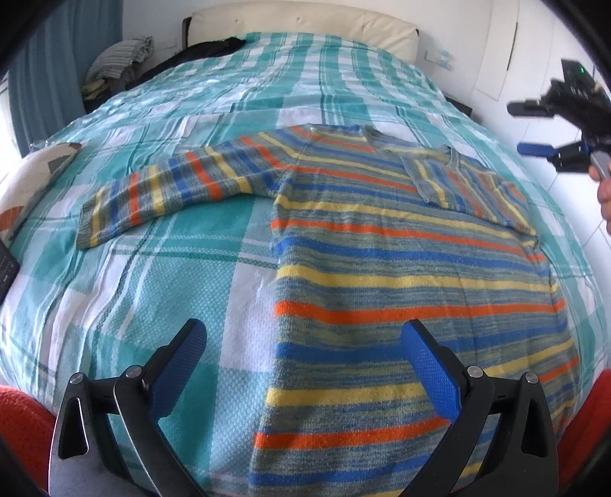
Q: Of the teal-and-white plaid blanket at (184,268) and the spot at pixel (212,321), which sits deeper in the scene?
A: The teal-and-white plaid blanket at (184,268), I'd say.
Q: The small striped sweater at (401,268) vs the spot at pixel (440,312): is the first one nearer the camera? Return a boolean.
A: false
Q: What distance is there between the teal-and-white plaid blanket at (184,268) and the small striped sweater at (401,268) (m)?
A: Looks like 0.167 m.
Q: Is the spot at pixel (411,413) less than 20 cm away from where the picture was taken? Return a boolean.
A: true
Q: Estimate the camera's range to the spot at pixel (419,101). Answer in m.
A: Its depth is about 0.663 m.
